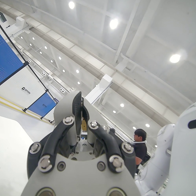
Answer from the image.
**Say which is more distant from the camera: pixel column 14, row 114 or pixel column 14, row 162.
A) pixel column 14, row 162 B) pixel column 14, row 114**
B

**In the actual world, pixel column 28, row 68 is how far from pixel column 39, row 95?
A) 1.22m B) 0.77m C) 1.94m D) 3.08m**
A

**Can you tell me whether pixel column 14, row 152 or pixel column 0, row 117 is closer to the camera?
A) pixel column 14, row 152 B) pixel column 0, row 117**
A

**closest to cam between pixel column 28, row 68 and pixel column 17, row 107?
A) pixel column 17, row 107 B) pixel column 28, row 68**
B

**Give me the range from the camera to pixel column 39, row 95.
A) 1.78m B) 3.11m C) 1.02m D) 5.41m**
B

